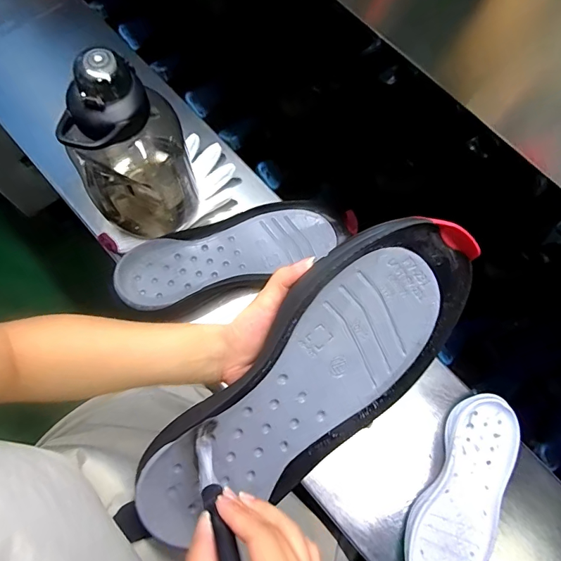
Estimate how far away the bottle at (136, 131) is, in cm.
47.5
